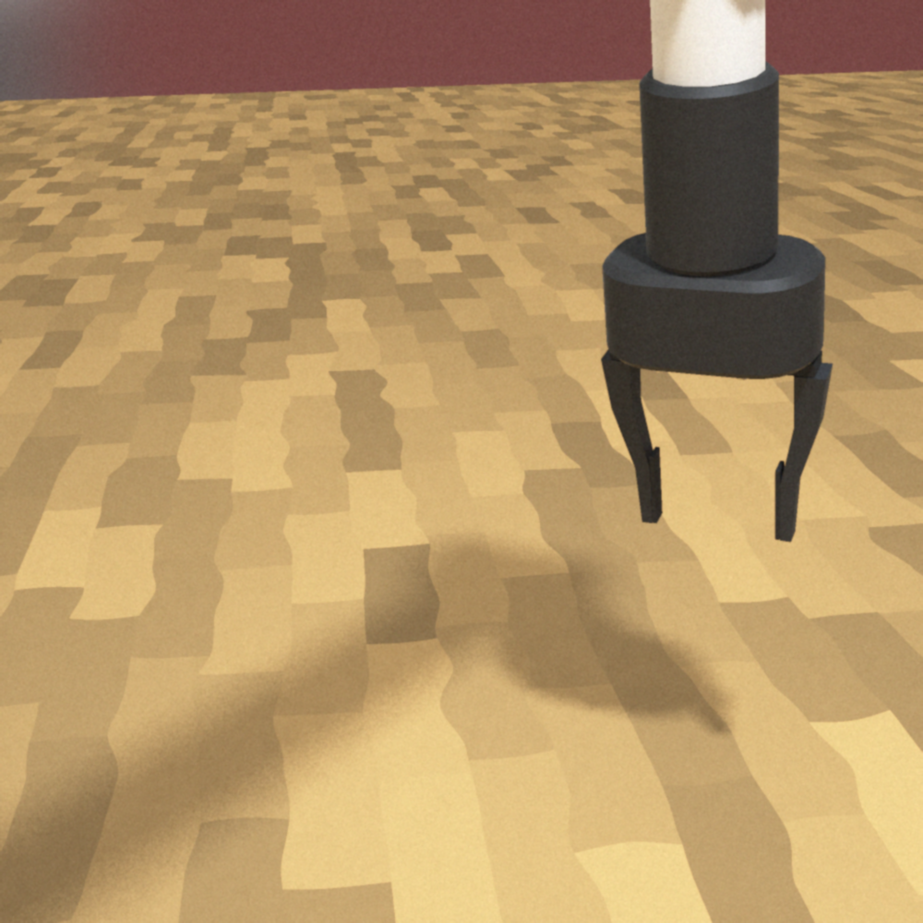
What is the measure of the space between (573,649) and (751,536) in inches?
8.37

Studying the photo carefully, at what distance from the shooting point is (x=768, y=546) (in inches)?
38.14

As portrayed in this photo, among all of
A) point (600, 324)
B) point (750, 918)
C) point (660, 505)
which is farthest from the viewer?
point (600, 324)

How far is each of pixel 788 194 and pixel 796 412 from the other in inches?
73.17

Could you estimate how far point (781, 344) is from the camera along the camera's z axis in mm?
548

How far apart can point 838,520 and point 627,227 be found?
1.15 metres

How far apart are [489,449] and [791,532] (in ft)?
1.88

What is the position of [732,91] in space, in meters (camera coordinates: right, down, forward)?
(0.097, -0.133, 0.511)

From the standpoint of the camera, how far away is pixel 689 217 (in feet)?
1.76

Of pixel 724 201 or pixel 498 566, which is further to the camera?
pixel 498 566

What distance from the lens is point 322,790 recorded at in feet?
2.29

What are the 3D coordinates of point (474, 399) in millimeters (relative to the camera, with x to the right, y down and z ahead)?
(12, -57, 1305)

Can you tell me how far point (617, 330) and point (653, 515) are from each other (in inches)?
3.98

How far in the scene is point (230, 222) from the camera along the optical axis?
2.21 meters

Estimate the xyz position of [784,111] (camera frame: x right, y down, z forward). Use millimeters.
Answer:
(801, -870, 3527)

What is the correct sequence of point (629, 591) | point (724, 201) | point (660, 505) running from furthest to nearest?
point (629, 591) > point (660, 505) > point (724, 201)

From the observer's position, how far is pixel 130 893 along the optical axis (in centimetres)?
62.4

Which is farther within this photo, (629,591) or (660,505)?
(629,591)

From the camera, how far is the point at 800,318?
1.791 ft

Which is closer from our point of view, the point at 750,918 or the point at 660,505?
the point at 750,918

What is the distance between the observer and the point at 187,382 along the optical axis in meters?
1.38

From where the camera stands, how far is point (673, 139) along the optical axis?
0.52 m

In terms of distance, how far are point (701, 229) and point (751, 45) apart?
68 millimetres
